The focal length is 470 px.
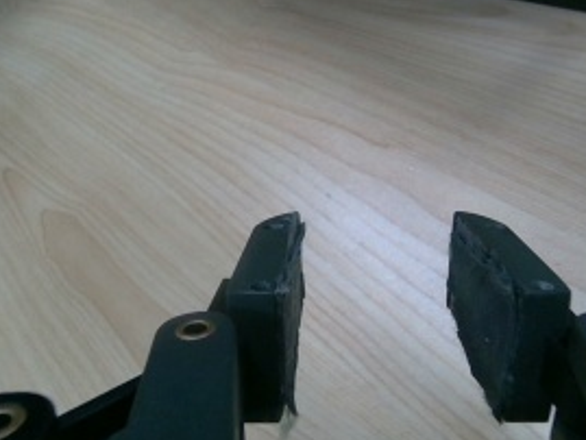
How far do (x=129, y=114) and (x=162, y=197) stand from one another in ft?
0.248

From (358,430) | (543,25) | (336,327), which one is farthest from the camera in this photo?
(543,25)

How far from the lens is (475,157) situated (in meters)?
0.191

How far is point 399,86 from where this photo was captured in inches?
8.89

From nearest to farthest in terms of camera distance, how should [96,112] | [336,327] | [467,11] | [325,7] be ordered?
[336,327], [467,11], [325,7], [96,112]

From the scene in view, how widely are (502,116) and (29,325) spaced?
9.44 inches

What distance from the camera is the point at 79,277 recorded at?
24.1cm

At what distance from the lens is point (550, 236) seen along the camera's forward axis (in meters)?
0.163

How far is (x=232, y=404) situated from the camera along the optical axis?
58mm

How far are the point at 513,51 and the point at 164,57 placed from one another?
0.209 metres

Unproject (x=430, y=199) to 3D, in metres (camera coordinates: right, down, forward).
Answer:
(0.056, -0.008, 0.190)

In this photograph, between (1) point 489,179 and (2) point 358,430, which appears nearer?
(2) point 358,430

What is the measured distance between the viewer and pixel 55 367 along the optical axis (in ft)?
0.720

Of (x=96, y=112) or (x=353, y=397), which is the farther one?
(x=96, y=112)

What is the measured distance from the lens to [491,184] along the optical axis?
182 mm

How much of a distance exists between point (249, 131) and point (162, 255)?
0.249 ft

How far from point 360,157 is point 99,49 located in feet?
0.759

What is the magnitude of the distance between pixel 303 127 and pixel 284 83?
0.036 m

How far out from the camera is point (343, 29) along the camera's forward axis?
261mm

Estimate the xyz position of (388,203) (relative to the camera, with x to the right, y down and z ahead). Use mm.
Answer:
(41, -7, 196)

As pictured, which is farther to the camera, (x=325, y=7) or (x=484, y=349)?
(x=325, y=7)

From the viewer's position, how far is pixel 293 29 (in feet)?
0.909

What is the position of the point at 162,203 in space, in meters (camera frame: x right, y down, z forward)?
(-0.065, -0.008, 0.245)
